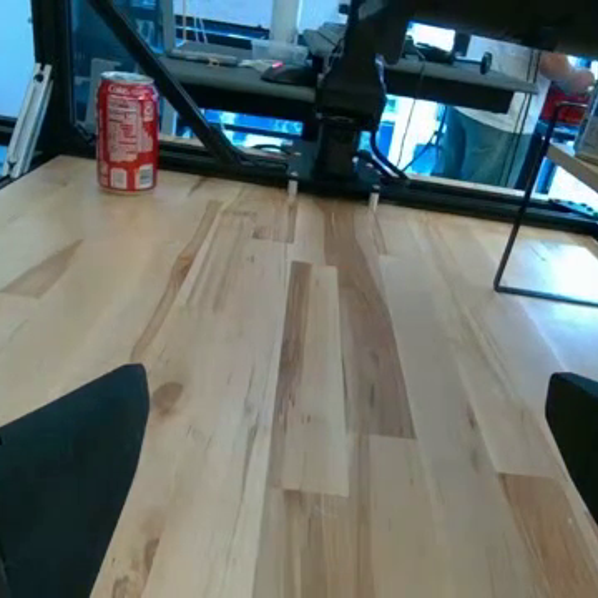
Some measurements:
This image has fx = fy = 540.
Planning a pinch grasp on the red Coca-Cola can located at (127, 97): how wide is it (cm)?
Width-wise, the red Coca-Cola can located at (127, 97) comes in at 6.0 cm.

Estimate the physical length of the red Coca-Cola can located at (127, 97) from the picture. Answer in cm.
The longest measurement of the red Coca-Cola can located at (127, 97) is around 12.2 cm.

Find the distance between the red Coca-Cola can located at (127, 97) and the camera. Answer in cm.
The red Coca-Cola can located at (127, 97) is at a depth of 55.6 cm.

